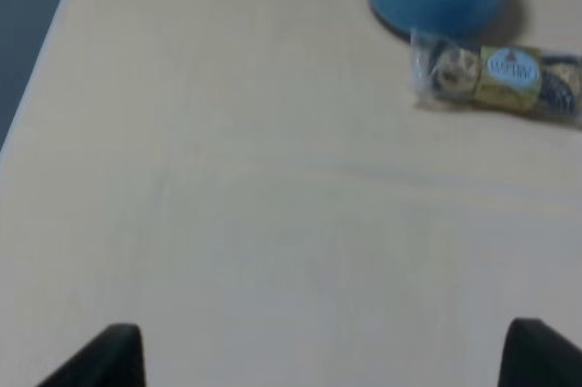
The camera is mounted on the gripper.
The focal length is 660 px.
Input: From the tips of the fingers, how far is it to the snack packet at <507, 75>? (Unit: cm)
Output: 33.7
